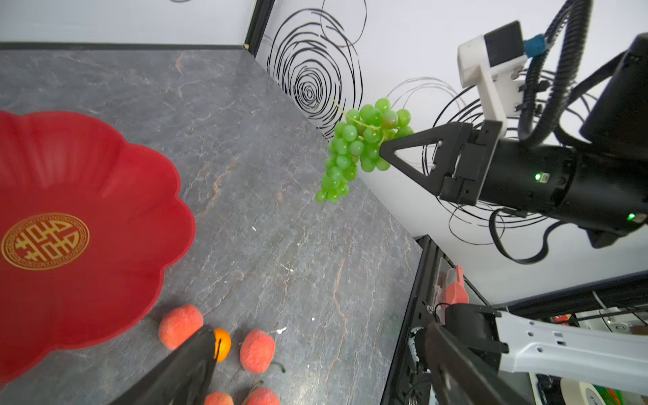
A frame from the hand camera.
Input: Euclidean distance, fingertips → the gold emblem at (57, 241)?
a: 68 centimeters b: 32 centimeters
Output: b: 32 centimeters
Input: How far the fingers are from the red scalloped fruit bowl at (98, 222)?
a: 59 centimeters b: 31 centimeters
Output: b: 31 centimeters
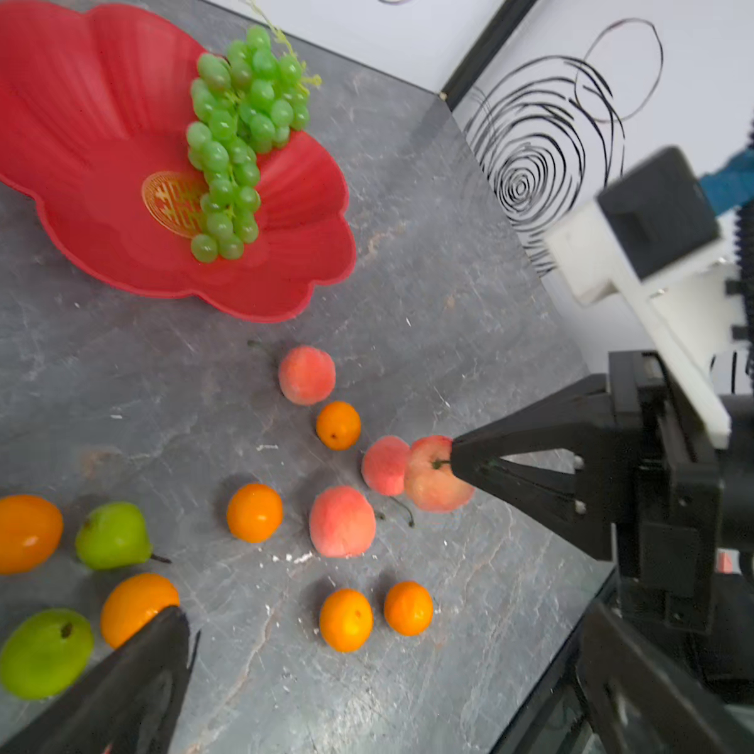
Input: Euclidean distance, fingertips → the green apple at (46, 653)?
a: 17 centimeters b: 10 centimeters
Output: a: 17 centimeters
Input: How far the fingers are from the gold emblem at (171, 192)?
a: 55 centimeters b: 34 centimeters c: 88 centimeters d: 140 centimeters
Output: b: 34 centimeters
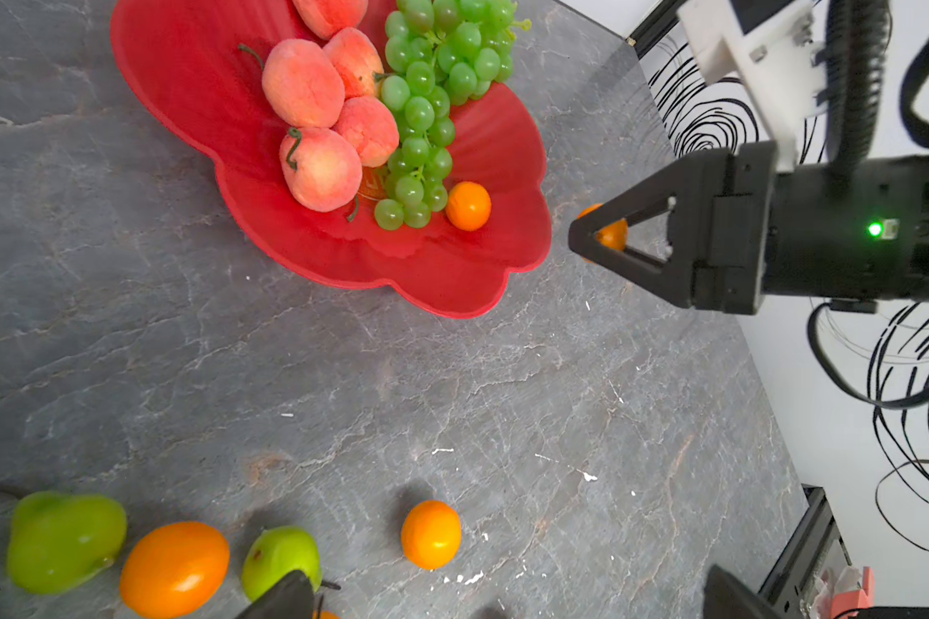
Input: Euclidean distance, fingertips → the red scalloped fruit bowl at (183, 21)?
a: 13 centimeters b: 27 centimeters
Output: b: 27 centimeters
